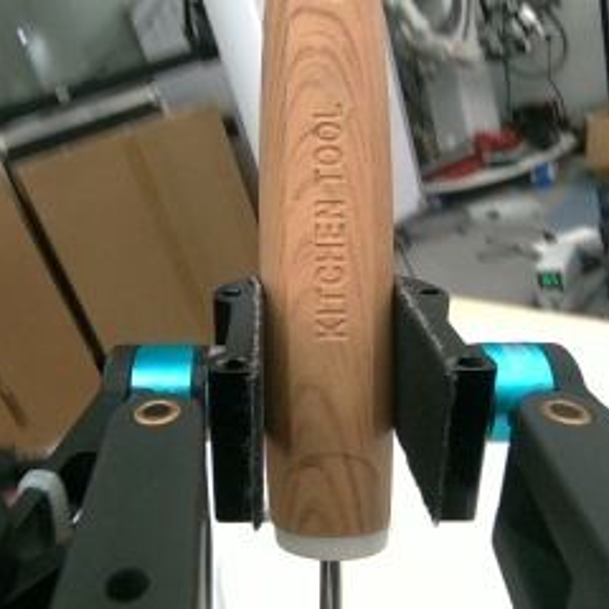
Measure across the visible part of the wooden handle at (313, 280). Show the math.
Real size ≈ 1.9 cm
Edges: (265, 280), (392, 280)
Size in pixels = 392 - 265 = 127 px
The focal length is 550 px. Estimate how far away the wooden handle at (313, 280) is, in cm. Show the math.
Depth = focal length * real size / size in pixels = 550 * 1.9 / 127 = 8.2 cm
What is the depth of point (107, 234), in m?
1.998
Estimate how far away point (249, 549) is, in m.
0.337
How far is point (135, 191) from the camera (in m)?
2.028
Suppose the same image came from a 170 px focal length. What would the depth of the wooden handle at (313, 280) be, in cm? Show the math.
Depth = focal length * real size / size in pixels = 170 * 1.9 / 127 = 2.5 cm
